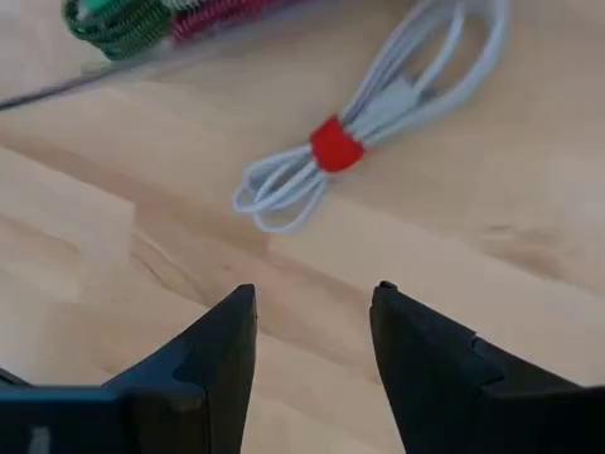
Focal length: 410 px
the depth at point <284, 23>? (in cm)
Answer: Approx. 18.3 cm.
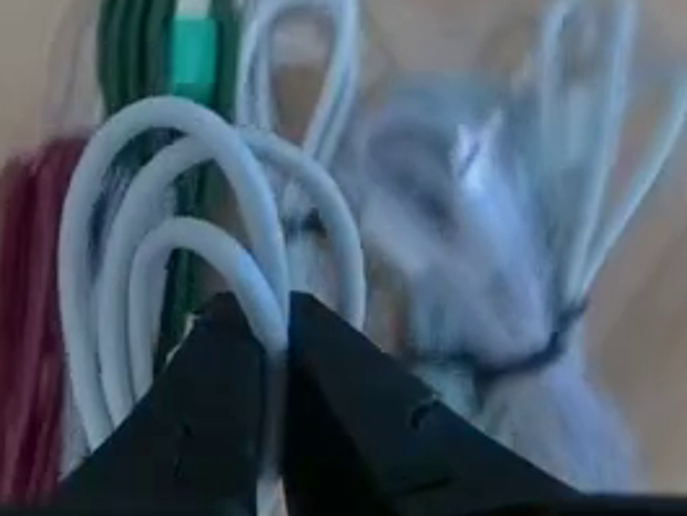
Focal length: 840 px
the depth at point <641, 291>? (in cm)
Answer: Approx. 21.0 cm.
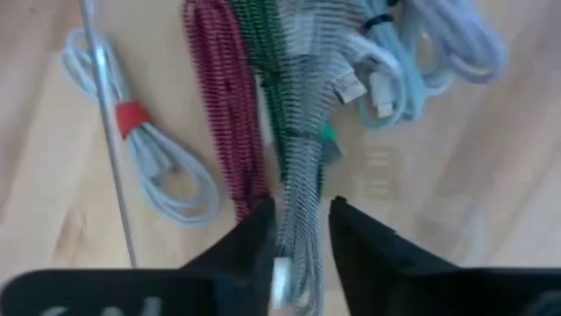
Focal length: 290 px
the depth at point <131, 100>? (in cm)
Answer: Approx. 17.5 cm.
